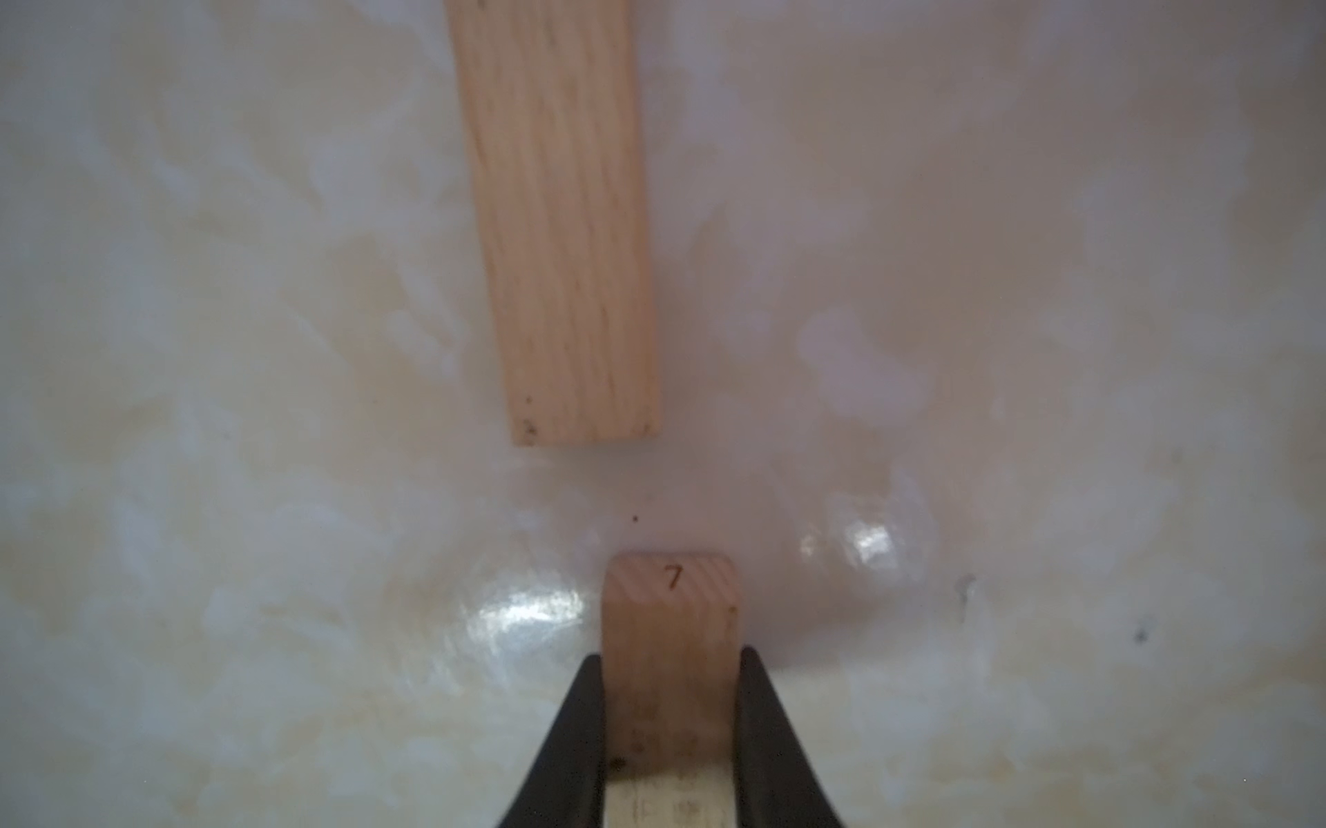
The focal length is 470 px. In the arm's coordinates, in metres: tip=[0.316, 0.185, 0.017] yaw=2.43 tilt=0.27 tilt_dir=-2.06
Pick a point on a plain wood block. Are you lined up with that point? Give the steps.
Plain wood block: at (670, 594)
Where the gripper would land: (660, 680)
Gap right in the image: about 0.002 m
Gap up in the image: about 0.023 m
Image right, in the arm's axes = (cos(yaw), sin(yaw)) = (cos(2.43), sin(2.43)) = (-0.757, 0.653)
Image up, in the arm's axes = (-sin(yaw), cos(yaw)) = (-0.653, -0.757)
Move = gap right * image right + gap up * image up = 0.002 * (-0.757, 0.653) + 0.023 * (-0.653, -0.757) = (-0.017, -0.016) m
Goal = tip + move = (0.316, 0.185) + (-0.017, -0.016) = (0.299, 0.169) m
Length of the move = sqrt((-0.017)^2 + (-0.016)^2) = 0.023 m
Lined up (within 0.02 m)? 0.023 >= 0.02, so no
